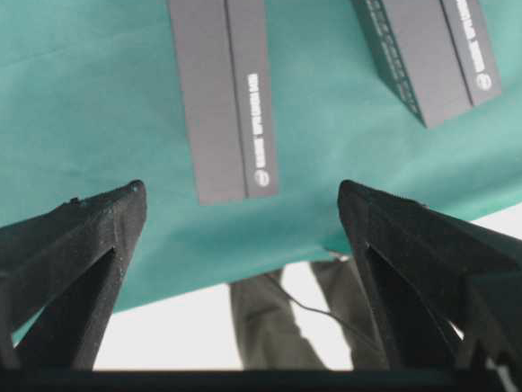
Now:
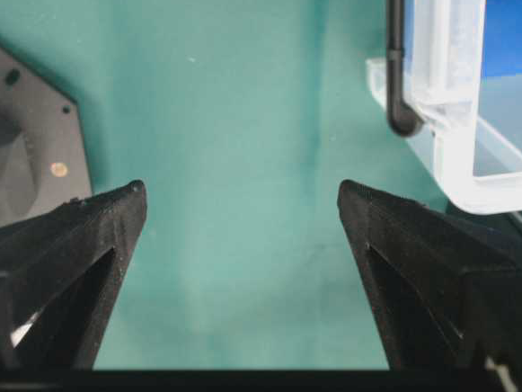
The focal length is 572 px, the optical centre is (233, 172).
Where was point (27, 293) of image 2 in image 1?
on the gripper
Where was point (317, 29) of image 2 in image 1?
out of view
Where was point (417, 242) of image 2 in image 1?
on the gripper
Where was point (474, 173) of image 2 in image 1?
out of view
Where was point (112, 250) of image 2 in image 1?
on the gripper
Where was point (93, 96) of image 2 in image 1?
out of view
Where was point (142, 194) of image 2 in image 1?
on the gripper
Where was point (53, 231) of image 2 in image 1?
on the gripper
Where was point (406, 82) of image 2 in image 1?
out of view
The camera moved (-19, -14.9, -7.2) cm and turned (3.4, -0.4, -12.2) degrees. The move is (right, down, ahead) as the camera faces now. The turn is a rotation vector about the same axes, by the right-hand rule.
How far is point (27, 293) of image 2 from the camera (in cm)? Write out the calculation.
In image 1: it moves with the camera, so can't triangulate
Depth: about 9.5 cm
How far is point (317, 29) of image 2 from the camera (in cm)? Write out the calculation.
In image 1: out of view, so can't triangulate
Depth: about 39.5 cm
